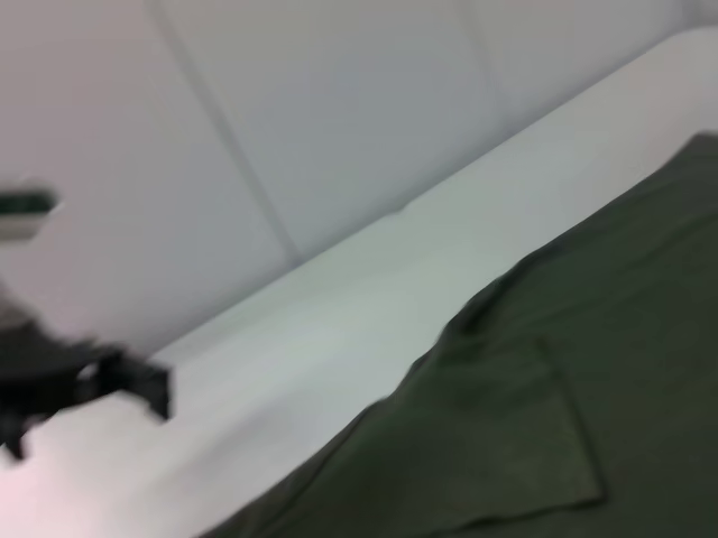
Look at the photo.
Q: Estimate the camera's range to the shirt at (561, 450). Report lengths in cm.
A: 44 centimetres.
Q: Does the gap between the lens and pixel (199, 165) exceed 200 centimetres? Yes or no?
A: no
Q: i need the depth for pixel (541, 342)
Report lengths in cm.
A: It's about 55 centimetres away.
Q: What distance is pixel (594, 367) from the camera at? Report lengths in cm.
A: That's 50 centimetres.
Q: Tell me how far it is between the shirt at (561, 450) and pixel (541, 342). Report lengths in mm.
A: About 124 millimetres, straight-line.
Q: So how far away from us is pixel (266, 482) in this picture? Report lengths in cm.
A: Estimated at 54 centimetres.
